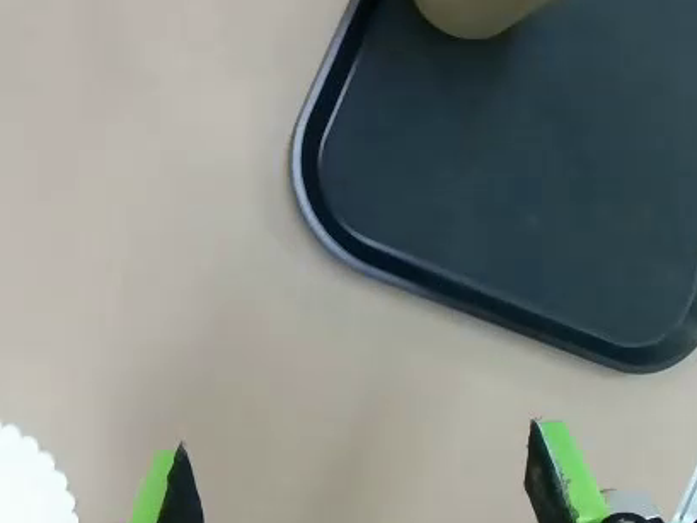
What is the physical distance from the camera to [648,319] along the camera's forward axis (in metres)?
0.317

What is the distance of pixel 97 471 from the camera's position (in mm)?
277

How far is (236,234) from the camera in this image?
28.8cm

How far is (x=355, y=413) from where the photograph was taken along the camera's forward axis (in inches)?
11.73

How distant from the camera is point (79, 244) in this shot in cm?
27.6

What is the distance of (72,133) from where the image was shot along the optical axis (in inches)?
10.82

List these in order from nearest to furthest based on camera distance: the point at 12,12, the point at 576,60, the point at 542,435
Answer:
1. the point at 542,435
2. the point at 12,12
3. the point at 576,60

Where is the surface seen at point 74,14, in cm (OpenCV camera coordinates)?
(-13.9, -12.3, 27.4)

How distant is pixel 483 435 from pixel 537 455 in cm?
18.6

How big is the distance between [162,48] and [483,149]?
0.167m

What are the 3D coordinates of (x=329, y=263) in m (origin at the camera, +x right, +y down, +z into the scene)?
(-0.009, 0.001, 0.296)

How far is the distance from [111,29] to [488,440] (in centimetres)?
28.4

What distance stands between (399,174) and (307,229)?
5.1 cm

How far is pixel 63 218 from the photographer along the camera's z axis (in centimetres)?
27.5

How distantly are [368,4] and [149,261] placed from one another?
0.165m

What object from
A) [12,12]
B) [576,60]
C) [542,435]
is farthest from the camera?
[576,60]

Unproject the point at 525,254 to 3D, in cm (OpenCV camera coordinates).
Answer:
(9.0, -0.3, 30.6)

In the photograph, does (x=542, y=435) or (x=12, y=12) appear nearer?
(x=542, y=435)

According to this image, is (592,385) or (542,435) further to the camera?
(592,385)

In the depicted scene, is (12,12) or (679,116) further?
(679,116)

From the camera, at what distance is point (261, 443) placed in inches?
11.44

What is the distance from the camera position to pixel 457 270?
30.0 cm

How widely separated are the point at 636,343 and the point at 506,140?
13.4 cm
